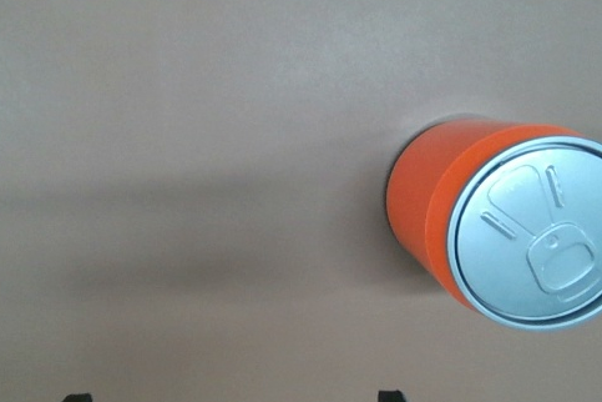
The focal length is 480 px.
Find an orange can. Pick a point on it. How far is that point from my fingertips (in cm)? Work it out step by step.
Where the fingertips would meet: at (236, 398), depth ≈ 16.4 cm
Orange can: at (527, 217), depth ≈ 38.9 cm
Ahead = object depth - fingertip depth = 38.9 - 16.4 = 22.5 cm
Right of the fingertips ≈ 22.1 cm
Down from the fingertips ≈ -6.4 cm
Straight-line distance = √(ahead² + right² + down²) = √(22.5² + 22.1² + (-6.4)²) = 32.2 cm
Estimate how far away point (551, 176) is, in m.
0.38
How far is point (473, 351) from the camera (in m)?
0.64
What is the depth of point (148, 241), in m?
0.62
